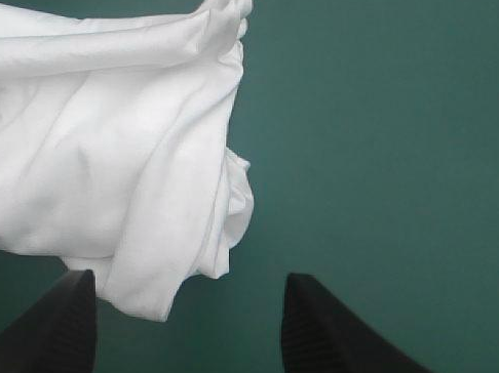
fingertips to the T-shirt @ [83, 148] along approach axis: 5.3 inches
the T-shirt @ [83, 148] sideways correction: left 2.0 inches
